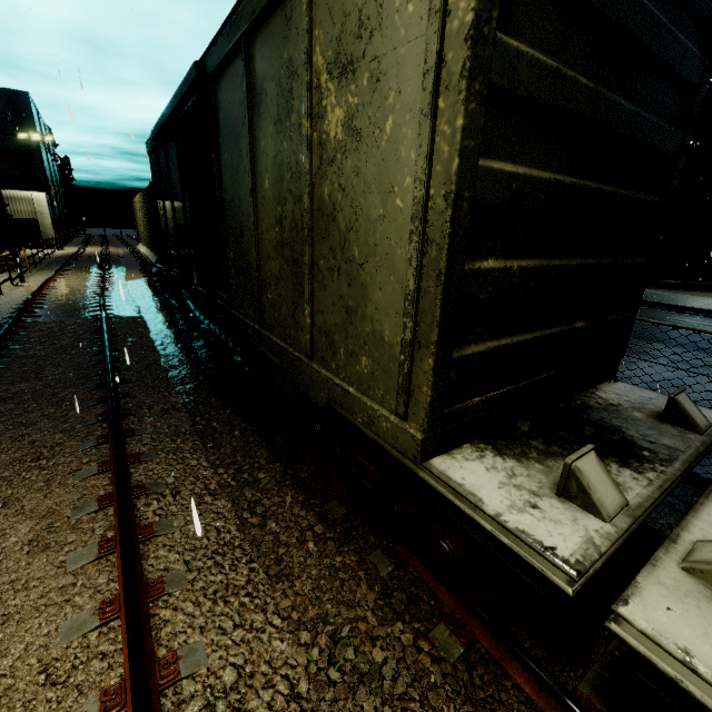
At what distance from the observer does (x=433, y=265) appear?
1956mm

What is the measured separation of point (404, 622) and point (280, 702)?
3.29 feet

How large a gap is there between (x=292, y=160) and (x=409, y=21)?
154cm

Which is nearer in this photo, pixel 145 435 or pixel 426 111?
pixel 426 111

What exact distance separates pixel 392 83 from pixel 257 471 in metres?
4.16

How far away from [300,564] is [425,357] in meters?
2.44

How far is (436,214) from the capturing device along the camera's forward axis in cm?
188

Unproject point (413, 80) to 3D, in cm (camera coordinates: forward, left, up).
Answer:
(189, -30, 146)

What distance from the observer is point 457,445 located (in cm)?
253

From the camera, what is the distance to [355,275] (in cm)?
261

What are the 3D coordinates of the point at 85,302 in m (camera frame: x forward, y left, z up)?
(13.23, 10.07, 2.01)

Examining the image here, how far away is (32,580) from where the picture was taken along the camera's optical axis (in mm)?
3018

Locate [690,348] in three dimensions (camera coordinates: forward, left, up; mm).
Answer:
(11312, -10623, 230)

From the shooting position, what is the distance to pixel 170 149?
7355mm

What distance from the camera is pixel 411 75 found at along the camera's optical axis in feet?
6.21

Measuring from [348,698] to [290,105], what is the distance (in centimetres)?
448

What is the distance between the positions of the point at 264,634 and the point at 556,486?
2.43 metres

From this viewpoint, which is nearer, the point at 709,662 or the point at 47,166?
the point at 709,662

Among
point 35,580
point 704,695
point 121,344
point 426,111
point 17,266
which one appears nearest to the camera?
point 704,695

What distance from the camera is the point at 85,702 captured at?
224 cm

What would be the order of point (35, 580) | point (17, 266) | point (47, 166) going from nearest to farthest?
point (35, 580), point (17, 266), point (47, 166)

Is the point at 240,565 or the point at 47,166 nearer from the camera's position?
the point at 240,565

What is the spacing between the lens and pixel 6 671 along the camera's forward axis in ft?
7.90
